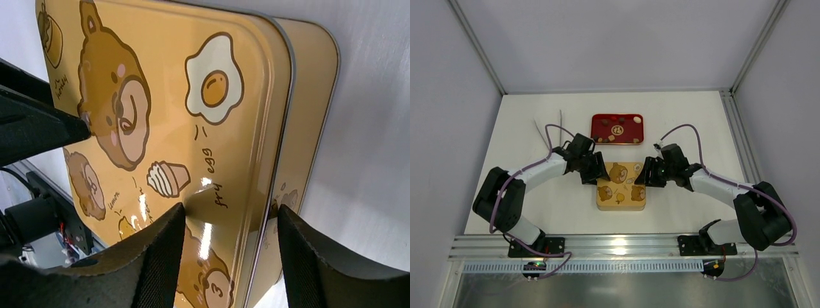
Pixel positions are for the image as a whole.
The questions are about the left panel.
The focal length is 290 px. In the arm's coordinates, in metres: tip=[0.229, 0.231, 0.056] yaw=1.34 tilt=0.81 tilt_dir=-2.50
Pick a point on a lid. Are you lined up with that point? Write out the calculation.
Lid: pixel (170, 110)
Spot straight below the gripper: (231, 211)
Error right in the image ≈ -0.018 m
Error up in the image ≈ 0.051 m
Image right, in the arm's axes = (cos(yaw), sin(yaw)) = (cos(1.34), sin(1.34)) = (0.229, 0.973)
Image up, in the arm's axes = (-sin(yaw), cos(yaw)) = (-0.973, 0.229)
Move = error right · image right + error up · image up = -0.018 · (0.229, 0.973) + 0.051 · (-0.973, 0.229) = (-0.054, -0.006) m
Goal = tip + move = (0.229, 0.231) + (-0.054, -0.006) = (0.175, 0.225) m
Distance to move = √((-0.054)² + (-0.006)²) = 0.054 m
Lined up (within 0.02 m)? 0.054 ≥ 0.02, so no
